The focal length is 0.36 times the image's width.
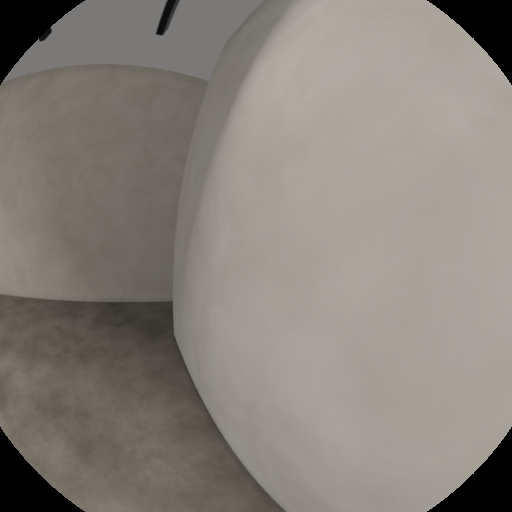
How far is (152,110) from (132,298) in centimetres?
257.0

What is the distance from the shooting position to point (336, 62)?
0.223m

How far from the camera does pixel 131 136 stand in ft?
5.372

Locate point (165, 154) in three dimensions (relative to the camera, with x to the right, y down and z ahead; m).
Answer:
(-1.175, -1.318, 1.960)

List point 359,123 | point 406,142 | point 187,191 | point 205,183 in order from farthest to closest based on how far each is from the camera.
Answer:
point 187,191 → point 205,183 → point 359,123 → point 406,142

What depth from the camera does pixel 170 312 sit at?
6.790ft

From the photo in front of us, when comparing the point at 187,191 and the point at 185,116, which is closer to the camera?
the point at 187,191

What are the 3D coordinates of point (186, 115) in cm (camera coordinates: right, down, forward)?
(-97.3, -196.7, 194.7)

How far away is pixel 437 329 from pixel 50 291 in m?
3.203

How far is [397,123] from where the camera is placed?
0.550 feet

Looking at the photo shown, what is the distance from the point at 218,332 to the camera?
66.2 centimetres

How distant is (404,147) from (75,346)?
216.7 cm

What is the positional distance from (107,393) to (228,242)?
4.289 feet

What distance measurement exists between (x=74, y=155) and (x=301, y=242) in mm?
2790

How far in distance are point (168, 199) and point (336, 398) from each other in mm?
2478

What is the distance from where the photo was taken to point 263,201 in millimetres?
446

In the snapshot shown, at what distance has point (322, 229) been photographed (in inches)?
11.87

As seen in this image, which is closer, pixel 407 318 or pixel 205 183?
pixel 407 318

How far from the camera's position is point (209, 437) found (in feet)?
2.147

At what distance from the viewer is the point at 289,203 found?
370 millimetres

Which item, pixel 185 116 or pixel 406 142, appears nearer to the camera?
pixel 406 142

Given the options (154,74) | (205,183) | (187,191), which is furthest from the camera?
(154,74)

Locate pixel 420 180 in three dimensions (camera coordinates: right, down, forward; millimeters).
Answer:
(213, -98, 159)
